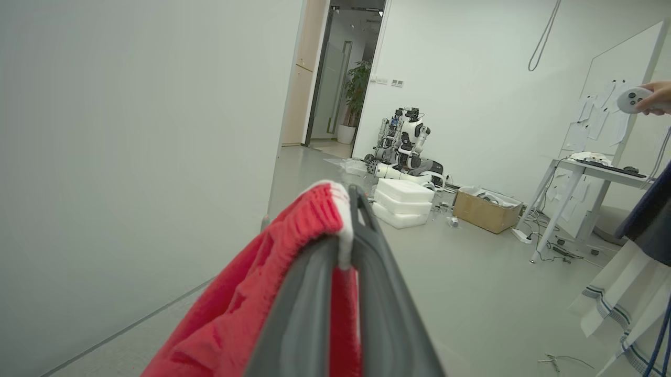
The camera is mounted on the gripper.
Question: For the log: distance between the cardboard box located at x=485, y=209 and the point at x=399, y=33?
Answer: around 273.2 centimeters

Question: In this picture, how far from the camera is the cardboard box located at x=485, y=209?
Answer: around 240.8 centimeters

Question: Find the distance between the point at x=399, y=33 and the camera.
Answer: around 364.3 centimeters

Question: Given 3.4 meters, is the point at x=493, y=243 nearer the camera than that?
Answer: yep

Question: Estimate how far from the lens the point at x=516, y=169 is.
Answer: around 334.2 centimeters

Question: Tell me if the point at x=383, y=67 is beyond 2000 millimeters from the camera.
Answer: yep

